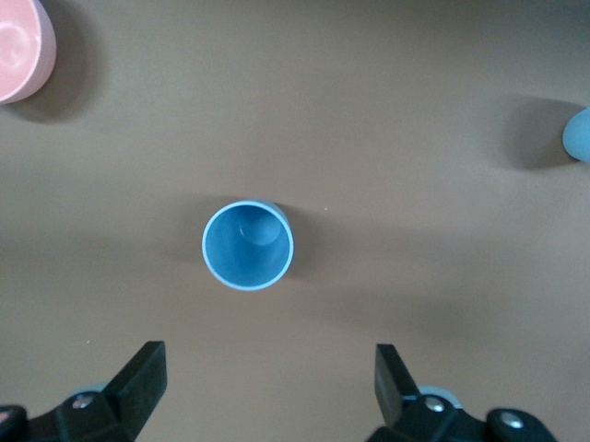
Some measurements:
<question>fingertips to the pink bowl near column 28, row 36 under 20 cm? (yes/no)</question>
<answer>No.</answer>
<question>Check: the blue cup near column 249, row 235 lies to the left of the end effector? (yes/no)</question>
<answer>Yes.</answer>
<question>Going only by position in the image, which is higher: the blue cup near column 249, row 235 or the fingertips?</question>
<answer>The blue cup near column 249, row 235.</answer>
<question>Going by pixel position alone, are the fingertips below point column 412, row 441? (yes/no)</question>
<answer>No.</answer>
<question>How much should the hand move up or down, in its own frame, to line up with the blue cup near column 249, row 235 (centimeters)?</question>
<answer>Up 1.6 cm.</answer>
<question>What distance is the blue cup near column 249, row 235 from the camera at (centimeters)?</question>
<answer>About 41.1 cm.</answer>
